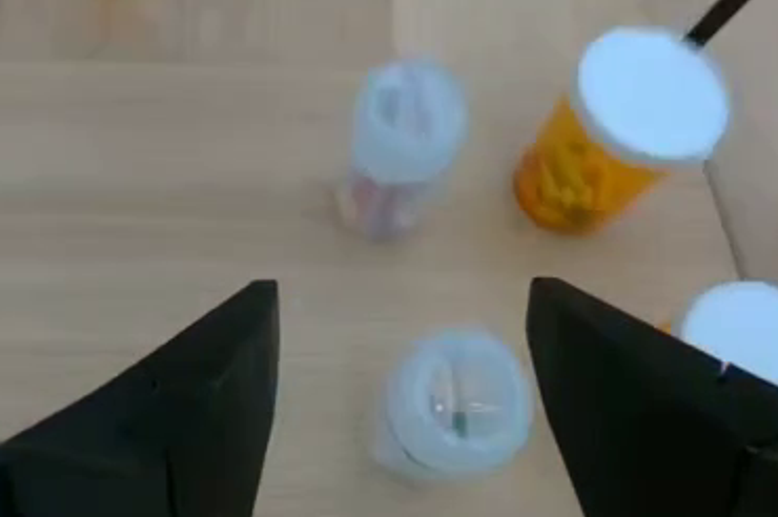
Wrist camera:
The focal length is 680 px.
Quick check: fingertips to the orange bottle at pixel column 612, row 135, along the approach axis, how far?
(A) 1.6 inches
(B) 3.4 inches
(B)
How far does the orange bottle at pixel column 612, row 135 sit to either side of the jaws?
(A) right by 2.6 inches
(B) left by 2.6 inches
(A)
